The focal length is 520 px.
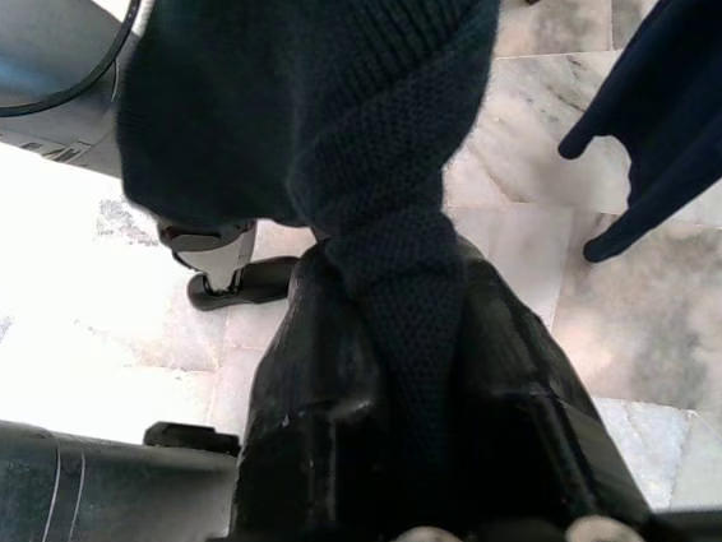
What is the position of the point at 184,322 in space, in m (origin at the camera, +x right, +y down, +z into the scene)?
(-0.282, 0.082, 0.814)

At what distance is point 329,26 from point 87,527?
260 millimetres

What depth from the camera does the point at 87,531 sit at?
0.774ft

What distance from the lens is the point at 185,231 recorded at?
16.67 inches

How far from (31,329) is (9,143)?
2.223ft

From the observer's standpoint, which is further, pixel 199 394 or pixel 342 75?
pixel 199 394

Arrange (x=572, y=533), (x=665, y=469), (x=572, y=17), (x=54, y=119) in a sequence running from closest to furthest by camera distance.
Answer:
(x=572, y=533)
(x=54, y=119)
(x=665, y=469)
(x=572, y=17)

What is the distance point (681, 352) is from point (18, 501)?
2.653 ft

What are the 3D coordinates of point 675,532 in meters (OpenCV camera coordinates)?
(0.036, 0.030, 0.059)

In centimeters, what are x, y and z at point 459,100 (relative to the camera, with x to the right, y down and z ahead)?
(1.2, -2.0, 6.2)

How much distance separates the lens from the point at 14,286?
0.858 metres

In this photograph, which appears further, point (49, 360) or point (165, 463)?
point (49, 360)

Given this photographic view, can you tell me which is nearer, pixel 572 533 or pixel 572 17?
pixel 572 533

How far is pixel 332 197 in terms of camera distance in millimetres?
65

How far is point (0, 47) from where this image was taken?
229mm

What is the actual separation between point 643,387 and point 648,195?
32.3 centimetres

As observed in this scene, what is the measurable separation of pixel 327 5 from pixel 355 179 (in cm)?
2.1

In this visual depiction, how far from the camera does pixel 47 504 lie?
219 millimetres

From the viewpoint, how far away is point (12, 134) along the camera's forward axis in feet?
0.873

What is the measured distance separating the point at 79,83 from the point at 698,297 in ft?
2.742

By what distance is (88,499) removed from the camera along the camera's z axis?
0.238 metres

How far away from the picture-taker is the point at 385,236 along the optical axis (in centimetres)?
6.4

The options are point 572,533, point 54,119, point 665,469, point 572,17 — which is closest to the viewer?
point 572,533
